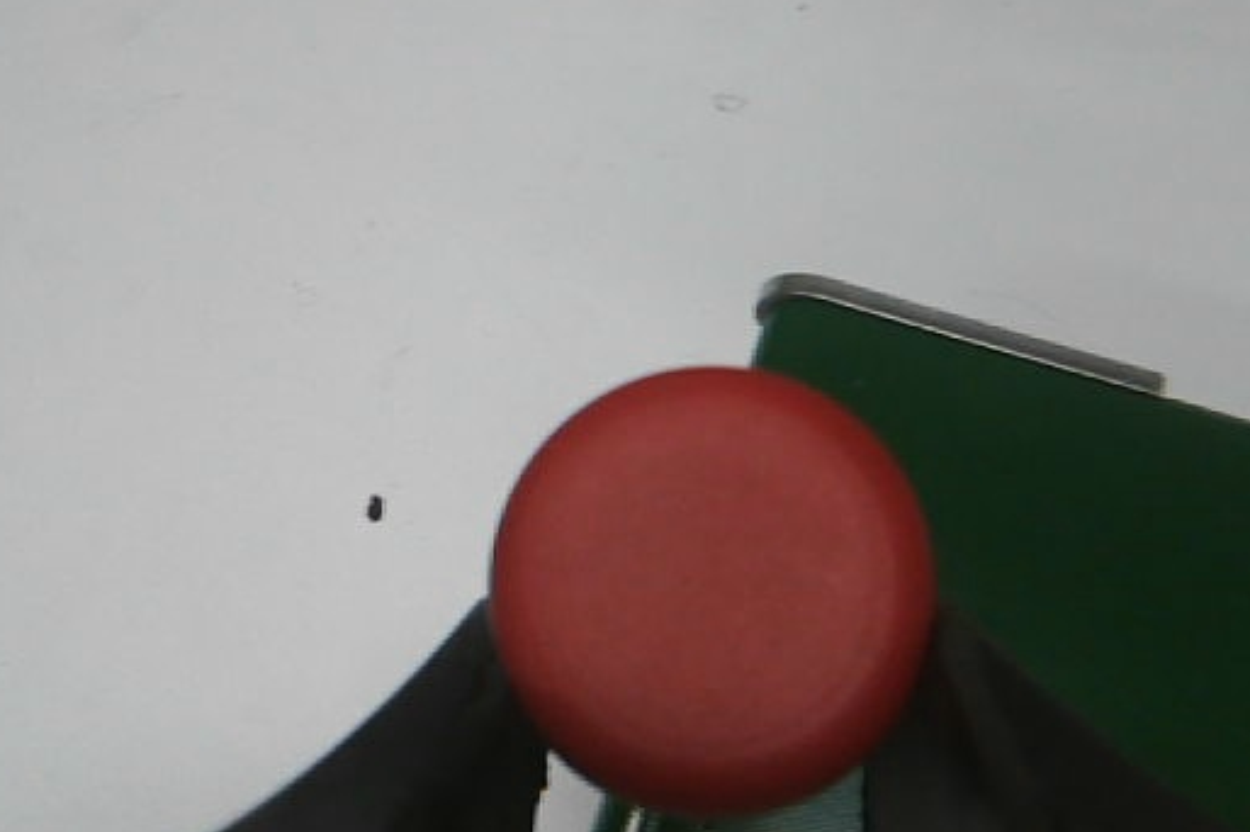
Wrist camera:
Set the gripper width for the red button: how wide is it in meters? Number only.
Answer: 0.039
